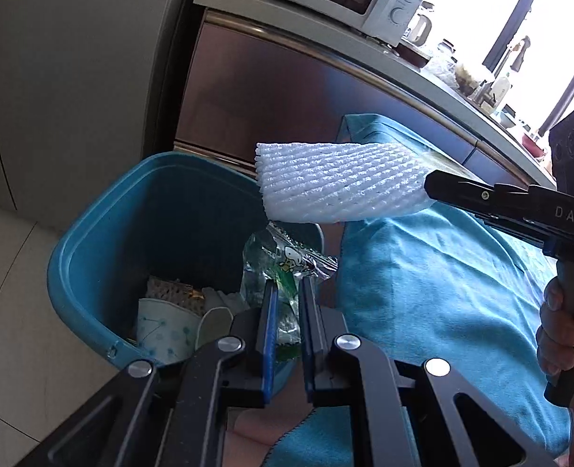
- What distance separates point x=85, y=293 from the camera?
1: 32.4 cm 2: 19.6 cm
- 2: 19.6 cm
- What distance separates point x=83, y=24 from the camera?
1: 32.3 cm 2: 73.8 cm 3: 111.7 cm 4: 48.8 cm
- 1: 32.3 cm
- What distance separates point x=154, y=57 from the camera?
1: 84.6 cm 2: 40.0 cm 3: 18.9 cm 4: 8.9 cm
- 2: 40.0 cm
